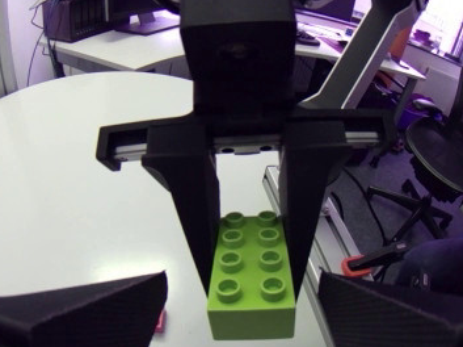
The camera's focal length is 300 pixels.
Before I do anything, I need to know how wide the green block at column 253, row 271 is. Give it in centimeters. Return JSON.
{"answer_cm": 3}
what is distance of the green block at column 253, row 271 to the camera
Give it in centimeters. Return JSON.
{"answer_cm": 11}
